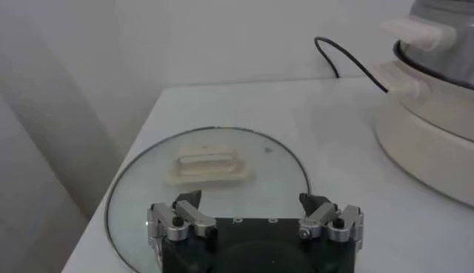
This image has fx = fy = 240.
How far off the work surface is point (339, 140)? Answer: Around 0 mm.
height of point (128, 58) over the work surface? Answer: Around 77 mm.
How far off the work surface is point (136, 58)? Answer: Around 76 mm.
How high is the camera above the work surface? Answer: Around 269 mm.
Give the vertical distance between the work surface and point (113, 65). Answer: Around 61 mm.
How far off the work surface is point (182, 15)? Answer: Around 163 mm.
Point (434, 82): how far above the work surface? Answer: Around 144 mm.
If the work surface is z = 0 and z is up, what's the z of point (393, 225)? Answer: Around 0 mm.
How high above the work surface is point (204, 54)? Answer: Around 76 mm.
